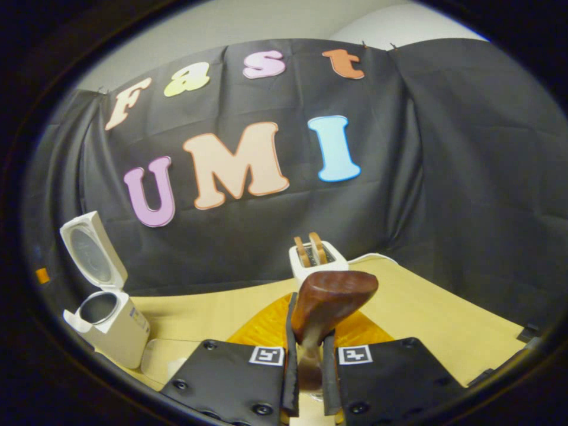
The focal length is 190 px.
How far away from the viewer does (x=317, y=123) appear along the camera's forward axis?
0.66 m

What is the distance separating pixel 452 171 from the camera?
53.1 cm

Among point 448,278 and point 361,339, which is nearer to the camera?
point 361,339

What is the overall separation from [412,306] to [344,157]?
62.4 cm

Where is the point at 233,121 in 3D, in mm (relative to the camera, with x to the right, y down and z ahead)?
(-209, -401, 636)

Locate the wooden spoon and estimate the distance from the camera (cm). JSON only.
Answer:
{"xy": [333, 296], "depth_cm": 6.2}

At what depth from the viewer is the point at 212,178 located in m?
0.65

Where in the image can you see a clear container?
(159, 358)

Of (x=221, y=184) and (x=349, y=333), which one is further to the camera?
(x=221, y=184)

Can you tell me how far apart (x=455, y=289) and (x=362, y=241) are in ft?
1.96

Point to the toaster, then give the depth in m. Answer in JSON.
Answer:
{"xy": [316, 257], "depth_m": 0.443}

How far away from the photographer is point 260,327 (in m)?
0.09

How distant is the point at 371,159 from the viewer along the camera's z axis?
66.4 centimetres

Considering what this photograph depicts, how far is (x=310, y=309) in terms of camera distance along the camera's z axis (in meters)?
0.07

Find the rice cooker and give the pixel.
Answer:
[112, 325]

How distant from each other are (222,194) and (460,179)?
3.133 feet

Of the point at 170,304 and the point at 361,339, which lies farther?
the point at 170,304

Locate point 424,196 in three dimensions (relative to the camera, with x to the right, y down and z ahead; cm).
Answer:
(63.1, -9.4, 67.5)

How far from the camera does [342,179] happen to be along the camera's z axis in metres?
0.68

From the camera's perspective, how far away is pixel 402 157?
65.5cm

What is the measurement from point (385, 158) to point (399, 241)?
0.41 metres
